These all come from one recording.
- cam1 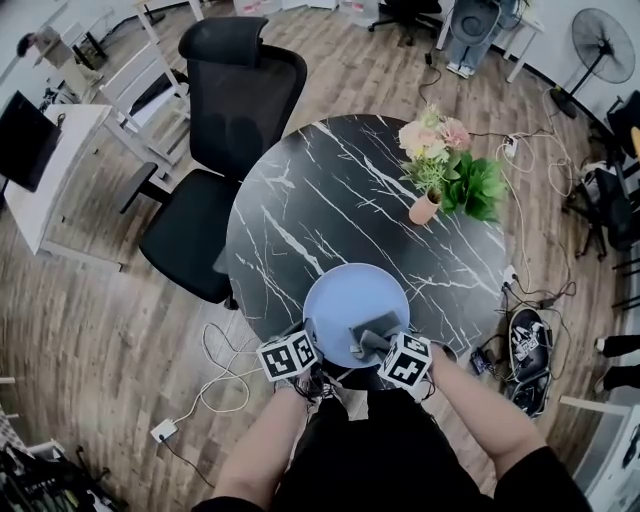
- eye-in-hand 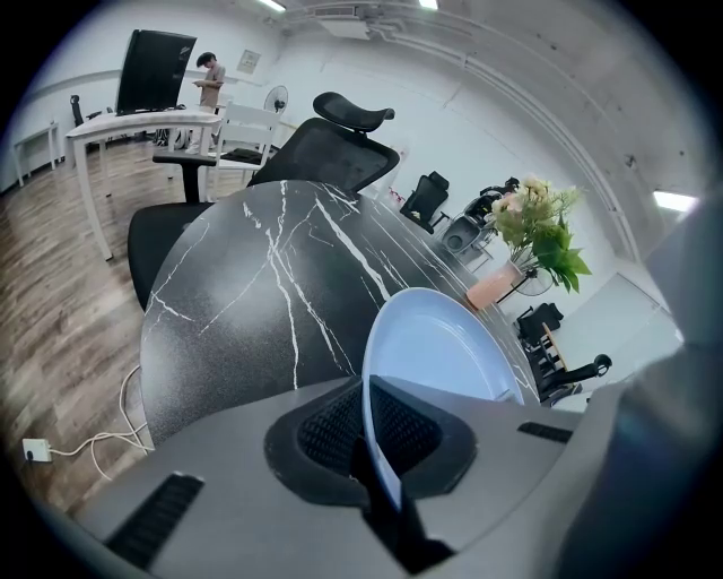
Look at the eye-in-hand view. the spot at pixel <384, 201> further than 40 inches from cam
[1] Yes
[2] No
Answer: [1]
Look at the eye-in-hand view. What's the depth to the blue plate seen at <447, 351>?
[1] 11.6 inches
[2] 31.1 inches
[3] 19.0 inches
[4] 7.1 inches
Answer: [4]
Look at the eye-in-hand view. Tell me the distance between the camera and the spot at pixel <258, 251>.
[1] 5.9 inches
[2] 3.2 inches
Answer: [1]
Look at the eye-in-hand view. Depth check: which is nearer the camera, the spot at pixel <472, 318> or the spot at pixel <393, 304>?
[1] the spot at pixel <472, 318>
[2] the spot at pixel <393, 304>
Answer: [2]
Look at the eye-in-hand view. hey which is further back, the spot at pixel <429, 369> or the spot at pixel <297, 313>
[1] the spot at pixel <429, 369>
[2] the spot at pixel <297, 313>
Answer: [1]
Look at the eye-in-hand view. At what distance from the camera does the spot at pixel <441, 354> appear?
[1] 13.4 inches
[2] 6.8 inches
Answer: [2]
